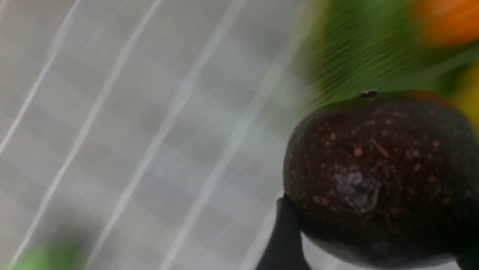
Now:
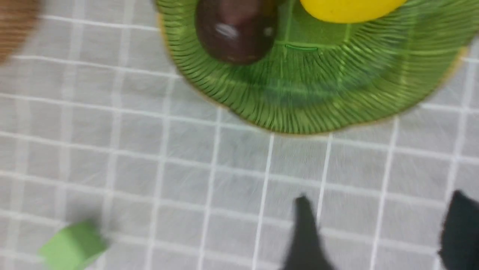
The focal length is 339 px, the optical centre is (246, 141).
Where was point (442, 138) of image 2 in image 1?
out of view
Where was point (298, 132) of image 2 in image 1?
hidden
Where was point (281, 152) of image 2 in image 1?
hidden
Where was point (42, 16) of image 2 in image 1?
out of view
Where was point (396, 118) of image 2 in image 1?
out of view
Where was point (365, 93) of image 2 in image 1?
out of view
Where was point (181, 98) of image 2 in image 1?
[263, 115]
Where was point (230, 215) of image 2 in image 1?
out of view
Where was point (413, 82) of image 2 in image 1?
out of view
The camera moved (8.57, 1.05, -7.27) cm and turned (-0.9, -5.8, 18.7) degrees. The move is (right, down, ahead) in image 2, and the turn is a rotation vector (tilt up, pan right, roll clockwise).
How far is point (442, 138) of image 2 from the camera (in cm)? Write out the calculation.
Match in image 1: out of view, so can't triangulate
Depth by eye: about 26.7 cm
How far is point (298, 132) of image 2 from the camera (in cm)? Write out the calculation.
Match in image 1: hidden, so can't triangulate
Depth by eye: about 25.4 cm
